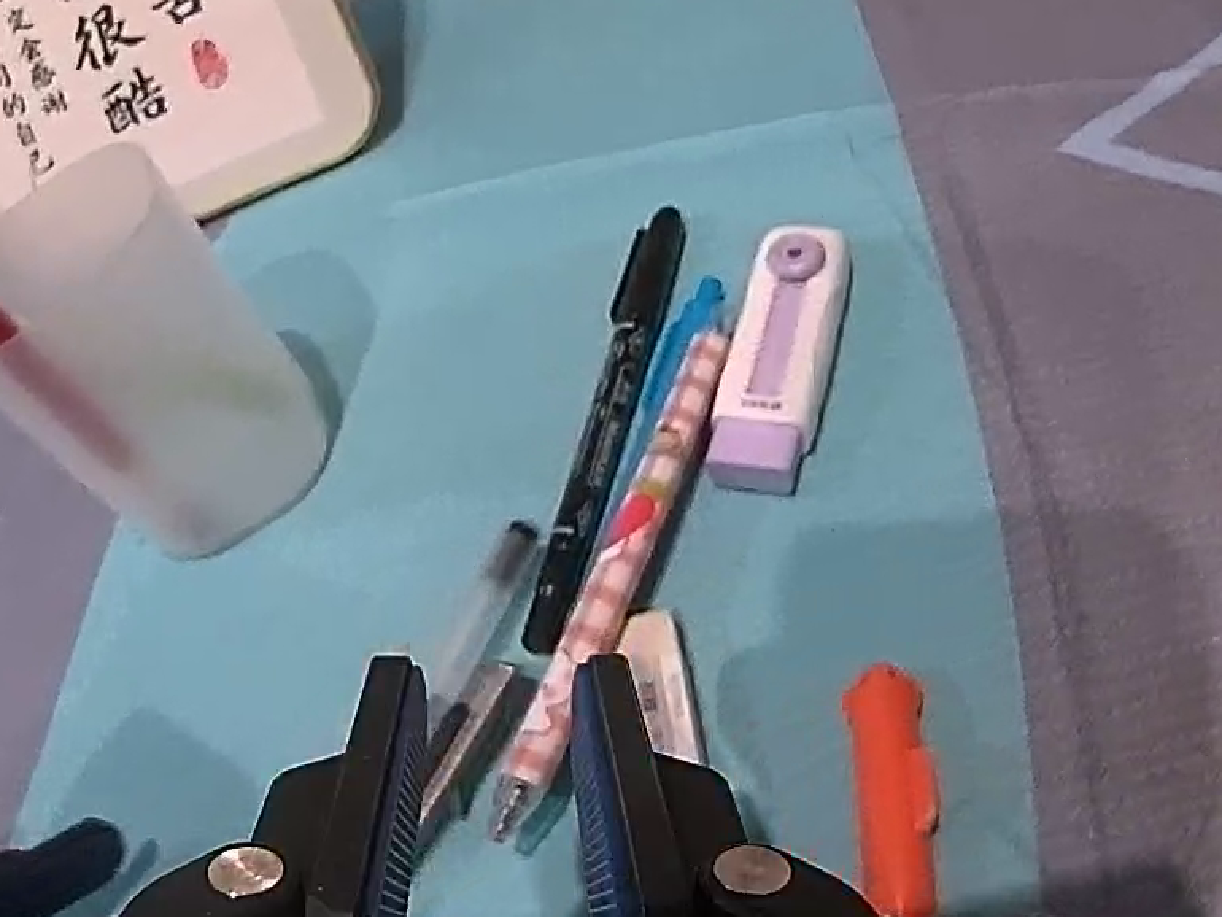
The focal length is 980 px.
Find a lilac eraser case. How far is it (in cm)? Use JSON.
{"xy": [776, 364], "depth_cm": 22.8}
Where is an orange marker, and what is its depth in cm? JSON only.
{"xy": [895, 777], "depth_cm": 16.4}
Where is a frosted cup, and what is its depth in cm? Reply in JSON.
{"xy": [164, 380], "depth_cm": 22.9}
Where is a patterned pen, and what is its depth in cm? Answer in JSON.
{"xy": [617, 571], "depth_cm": 20.7}
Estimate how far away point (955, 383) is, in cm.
22.3
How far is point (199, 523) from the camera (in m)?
0.264
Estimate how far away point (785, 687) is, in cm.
19.4
